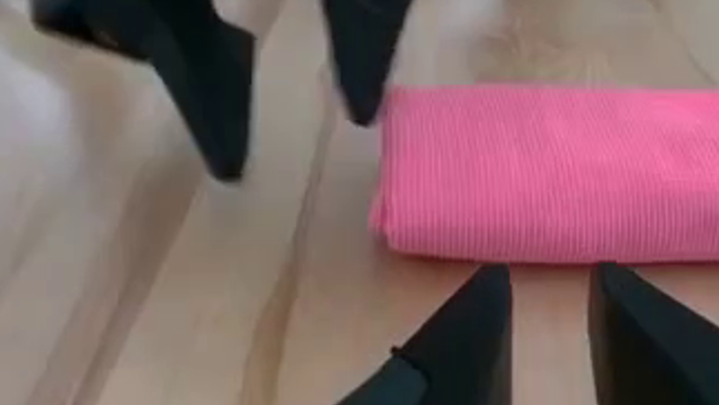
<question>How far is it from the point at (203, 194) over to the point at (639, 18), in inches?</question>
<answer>11.3 in</answer>
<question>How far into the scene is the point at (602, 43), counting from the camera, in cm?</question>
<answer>39.1 cm</answer>
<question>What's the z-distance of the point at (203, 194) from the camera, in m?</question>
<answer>0.291 m</answer>
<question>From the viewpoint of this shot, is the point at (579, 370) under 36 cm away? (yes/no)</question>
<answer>Yes</answer>
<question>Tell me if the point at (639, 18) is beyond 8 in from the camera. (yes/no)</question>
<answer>Yes</answer>
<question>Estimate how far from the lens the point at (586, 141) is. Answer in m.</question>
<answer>0.237 m</answer>
